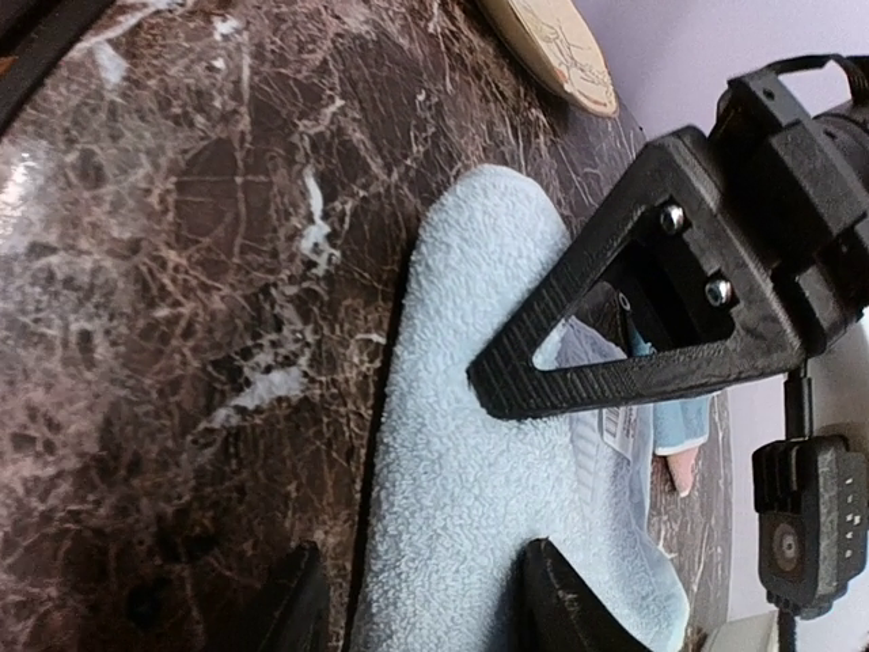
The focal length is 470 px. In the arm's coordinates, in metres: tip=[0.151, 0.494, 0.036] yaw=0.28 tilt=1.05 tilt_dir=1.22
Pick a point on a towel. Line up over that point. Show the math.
Towel: pixel (471, 485)
Spot straight below the gripper: (423, 563)
Gap right in the image ≈ 0.009 m
Gap up in the image ≈ 0.018 m
Image right, in the arm's axes = (cos(yaw), sin(yaw)) = (cos(0.28), sin(0.28)) = (0.961, 0.276)
Image up, in the arm's axes = (-sin(yaw), cos(yaw)) = (-0.276, 0.961)
Move = gap right * image right + gap up * image up = 0.009 * (0.961, 0.276) + 0.018 * (-0.276, 0.961) = (0.004, 0.020) m
New position = tip + move = (0.151, 0.494) + (0.004, 0.020) = (0.155, 0.514) m
Length of the move = sqrt(0.004^2 + 0.020^2) = 0.02040 m
Already lined up (within 0.02 m)? 0.02040 >= 0.02, so no
